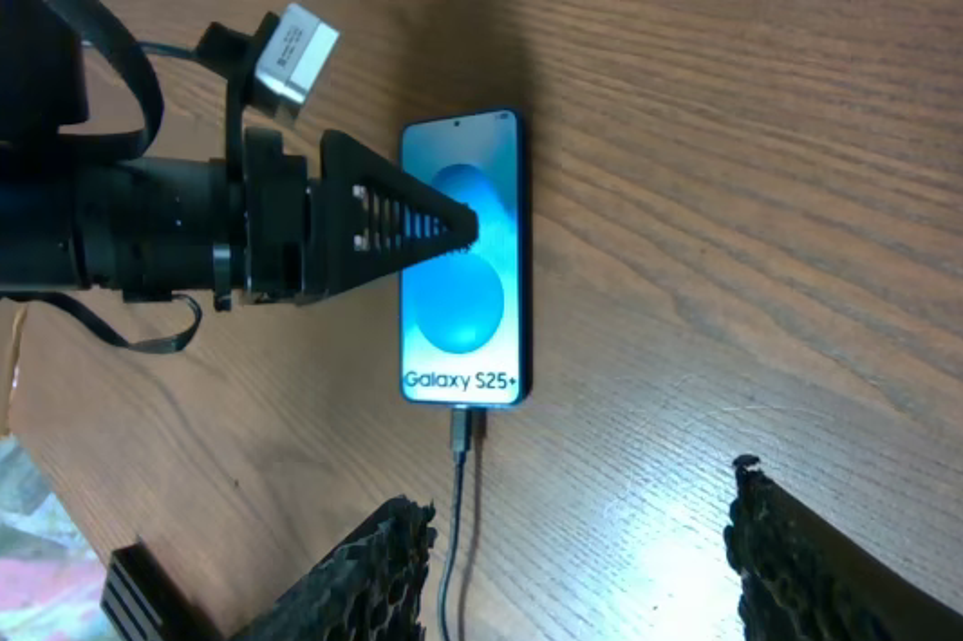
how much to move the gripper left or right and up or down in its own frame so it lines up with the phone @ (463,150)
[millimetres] left by 52 mm, then up by 24 mm
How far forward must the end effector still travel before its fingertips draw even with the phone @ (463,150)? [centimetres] 25.6 cm
